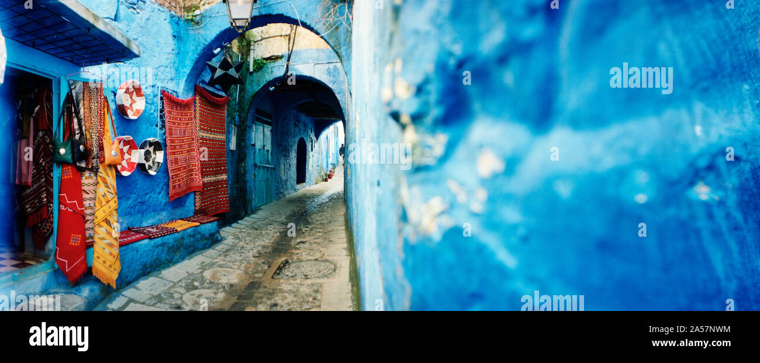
Q1. I need to know: is the hanging scarf seen at x=106, y=218 nearer the camera than the surface at x=691, y=183 is? Reply YES or NO.
A1. NO.

Q2. How much distance separates the camera from the surface at x=437, y=273?
A2. Approximately 1.47 m.

Q3. What is the direct line distance between the hanging scarf seen at x=106, y=218 and the surface at x=201, y=32?
A3. Approximately 2.87 m.

Q4. how much behind the surface at x=456, y=254 is the surface at x=201, y=32
A4. Approximately 3.45 m.

Q5. how far is it the surface at x=691, y=183 to the surface at x=437, y=273
A5. Approximately 1.08 m.

